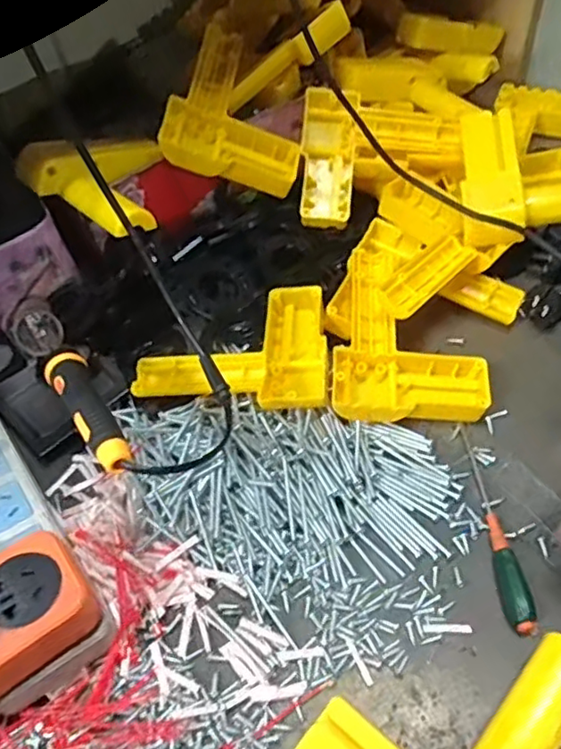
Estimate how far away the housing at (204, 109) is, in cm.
52.9
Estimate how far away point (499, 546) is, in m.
0.388
